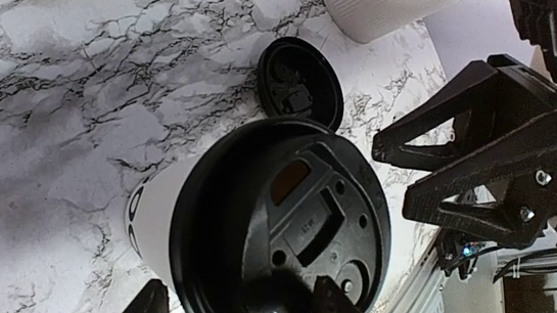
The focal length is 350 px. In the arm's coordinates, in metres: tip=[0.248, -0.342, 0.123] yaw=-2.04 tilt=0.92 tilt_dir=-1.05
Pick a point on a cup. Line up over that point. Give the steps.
Cup: at (240, 224)
Spot straight below the gripper: (239, 293)
Offset right in the picture ~ -0.006 m
Offset up in the picture ~ 0.021 m
Picture right, in the arm's axes = (cos(yaw), sin(yaw)) = (cos(-2.04), sin(-2.04)) = (-0.452, -0.892)
Picture up, in the arm's axes = (-sin(yaw), cos(yaw)) = (0.892, -0.452)
Move = offset right * picture right + offset up * picture up = -0.006 * (-0.452, -0.892) + 0.021 * (0.892, -0.452) = (0.021, -0.004) m
Target = tip + move = (0.248, -0.342) + (0.021, -0.004) = (0.269, -0.346) m
Distance to move = sqrt(0.021**2 + (-0.004)**2) = 0.021 m
Already lined up (within 0.02 m)? 0.021 >= 0.02, so no
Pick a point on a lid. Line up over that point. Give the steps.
Lid: at (298, 86)
Spot straight below the gripper: (239, 293)
Offset right in the picture ~ 0.145 m
Offset up in the picture ~ 0.134 m
Picture right, in the arm's axes = (cos(yaw), sin(yaw)) = (cos(-2.04), sin(-2.04)) = (-0.452, -0.892)
Picture up, in the arm's axes = (-sin(yaw), cos(yaw)) = (0.892, -0.452)
Move = offset right * picture right + offset up * picture up = 0.145 * (-0.452, -0.892) + 0.134 * (0.892, -0.452) = (0.054, -0.190) m
Target = tip + move = (0.248, -0.342) + (0.054, -0.190) = (0.302, -0.532) m
Distance to move = sqrt(0.054**2 + (-0.190)**2) = 0.198 m
Already lined up (within 0.02 m)? 0.198 >= 0.02, so no
